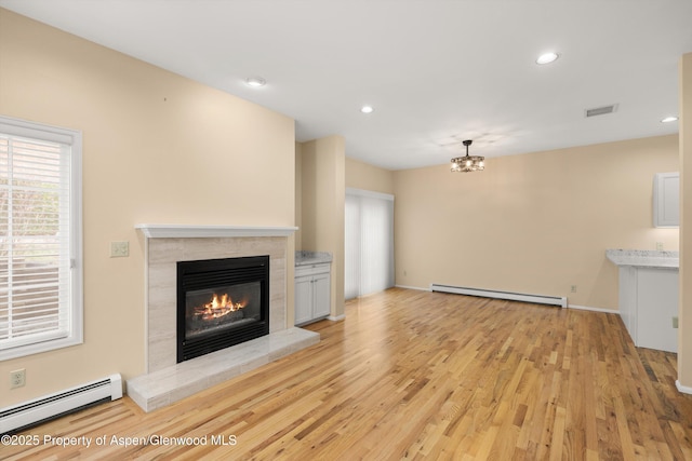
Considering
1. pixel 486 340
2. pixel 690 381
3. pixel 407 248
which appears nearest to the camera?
pixel 690 381

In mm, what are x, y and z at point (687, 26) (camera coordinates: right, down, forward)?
(2509, -1503, 2285)

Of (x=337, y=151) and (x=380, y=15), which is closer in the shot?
(x=380, y=15)

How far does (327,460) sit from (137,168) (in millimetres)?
2734

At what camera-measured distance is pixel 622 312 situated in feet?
15.6

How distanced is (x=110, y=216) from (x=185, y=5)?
5.64 feet

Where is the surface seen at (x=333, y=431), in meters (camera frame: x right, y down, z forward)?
(-0.09, 1.39, 2.15)

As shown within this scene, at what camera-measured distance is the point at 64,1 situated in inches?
80.7

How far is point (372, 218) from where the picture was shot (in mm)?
6961

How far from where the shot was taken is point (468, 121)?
4.27 metres

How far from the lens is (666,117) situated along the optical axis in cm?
404

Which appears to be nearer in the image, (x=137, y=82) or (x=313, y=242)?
(x=137, y=82)

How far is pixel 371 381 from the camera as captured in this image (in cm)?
286

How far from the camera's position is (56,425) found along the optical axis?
2.20 m

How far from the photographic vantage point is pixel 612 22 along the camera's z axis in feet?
7.30

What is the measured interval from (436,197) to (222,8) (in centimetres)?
574

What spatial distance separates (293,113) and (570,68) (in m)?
2.95

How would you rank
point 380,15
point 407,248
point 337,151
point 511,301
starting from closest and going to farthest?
point 380,15 < point 337,151 < point 511,301 < point 407,248

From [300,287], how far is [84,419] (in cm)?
251

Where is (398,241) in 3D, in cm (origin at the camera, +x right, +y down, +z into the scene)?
(129, 27, 762)

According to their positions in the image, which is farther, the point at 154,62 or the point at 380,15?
the point at 154,62

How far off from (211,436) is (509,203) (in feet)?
19.9

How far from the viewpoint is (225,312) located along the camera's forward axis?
350cm
